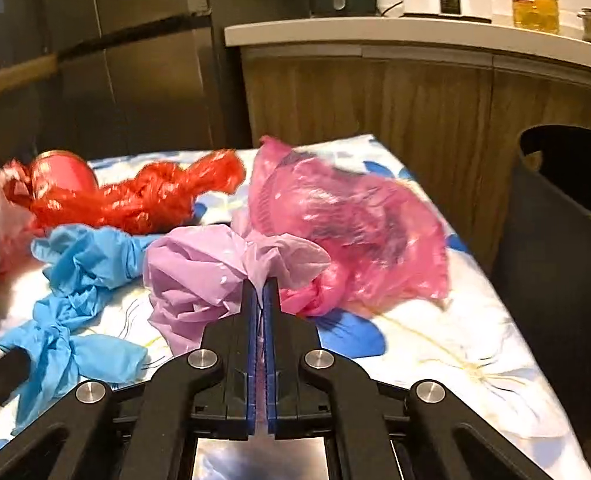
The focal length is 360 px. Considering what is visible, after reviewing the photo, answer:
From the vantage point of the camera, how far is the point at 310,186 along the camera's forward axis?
18.9cm

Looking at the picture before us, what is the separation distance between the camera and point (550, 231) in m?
0.17

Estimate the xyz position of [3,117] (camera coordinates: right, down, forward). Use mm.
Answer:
(-1035, -412, 896)

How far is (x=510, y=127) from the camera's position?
2.122ft

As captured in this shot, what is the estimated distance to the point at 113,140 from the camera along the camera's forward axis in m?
1.02

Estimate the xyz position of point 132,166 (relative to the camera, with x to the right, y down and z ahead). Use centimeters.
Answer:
(-21.5, -9.5, 42.9)

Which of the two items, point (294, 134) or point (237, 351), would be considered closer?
point (237, 351)

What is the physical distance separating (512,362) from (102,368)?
0.744 feet

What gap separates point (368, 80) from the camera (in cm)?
73.5

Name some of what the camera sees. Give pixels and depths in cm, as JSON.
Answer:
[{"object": "pink plastic bag", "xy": [352, 216], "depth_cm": 18.9}, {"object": "lilac plastic bag", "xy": [205, 281], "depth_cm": 12.8}]

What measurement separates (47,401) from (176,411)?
0.430ft

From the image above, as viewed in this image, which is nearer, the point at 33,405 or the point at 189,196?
the point at 33,405

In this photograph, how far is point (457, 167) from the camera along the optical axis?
29.70 inches

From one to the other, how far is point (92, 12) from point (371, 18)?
795 mm

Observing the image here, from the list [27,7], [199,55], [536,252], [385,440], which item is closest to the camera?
[385,440]

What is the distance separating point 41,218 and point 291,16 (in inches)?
44.76

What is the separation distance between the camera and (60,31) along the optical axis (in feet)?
2.83

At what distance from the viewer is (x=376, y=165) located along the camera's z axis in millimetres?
417
